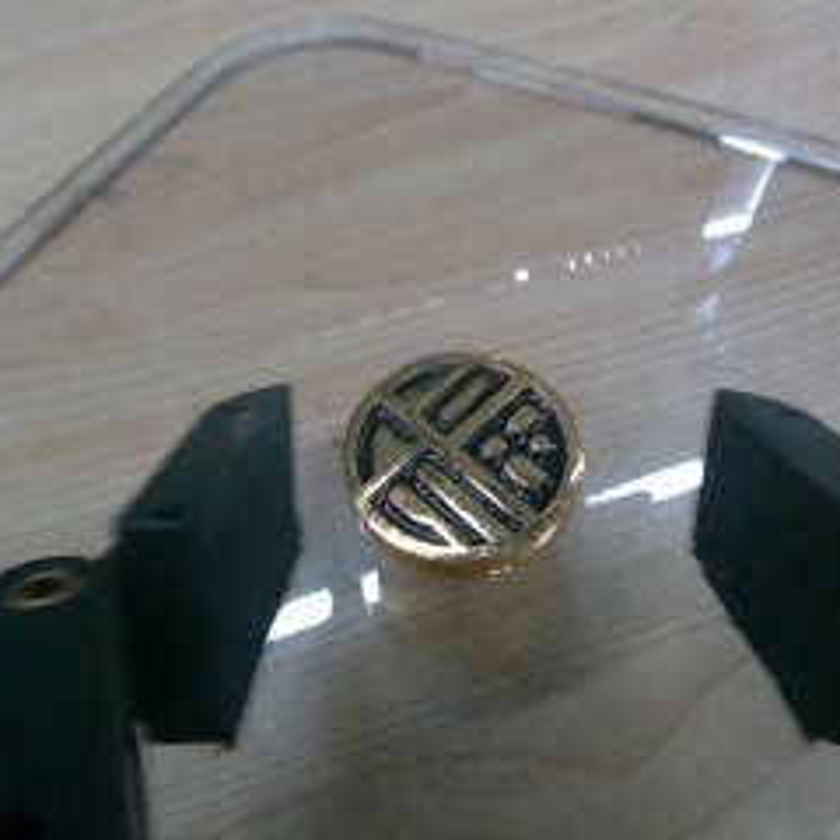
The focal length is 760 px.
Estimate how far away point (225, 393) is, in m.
0.152
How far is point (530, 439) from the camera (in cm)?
10.4
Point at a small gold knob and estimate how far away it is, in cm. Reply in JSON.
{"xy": [463, 460], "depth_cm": 10.3}
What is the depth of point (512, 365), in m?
0.110
